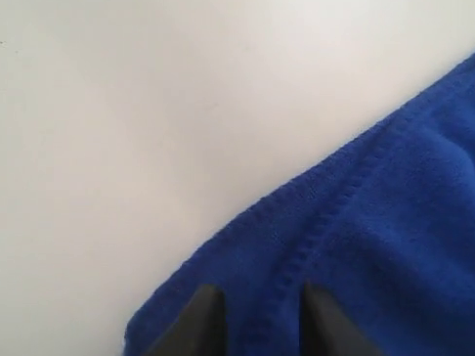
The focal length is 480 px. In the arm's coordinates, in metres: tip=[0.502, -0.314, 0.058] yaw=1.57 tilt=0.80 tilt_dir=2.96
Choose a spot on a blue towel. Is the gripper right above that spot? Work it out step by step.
Blue towel: at (431, 223)
Where the gripper would land: (248, 331)
Error right in the picture ≈ 0.060 m
Error up in the picture ≈ 0.035 m
Picture right, in the arm's axes = (cos(yaw), sin(yaw)) = (cos(1.57), sin(1.57)) = (0.001, 1.000)
Picture up, in the arm's axes = (-sin(yaw), cos(yaw)) = (-1.000, 0.001)
Move = error right · picture right + error up · picture up = 0.060 · (0.001, 1.000) + 0.035 · (-1.000, 0.001) = (-0.035, 0.060) m
New position = tip + move = (0.502, -0.314) + (-0.035, 0.060) = (0.467, -0.254) m
Length of the move = √((-0.035)² + 0.060²) = 0.069 m
Lined up (within 0.02 m)? 0.069 ≥ 0.02, so no
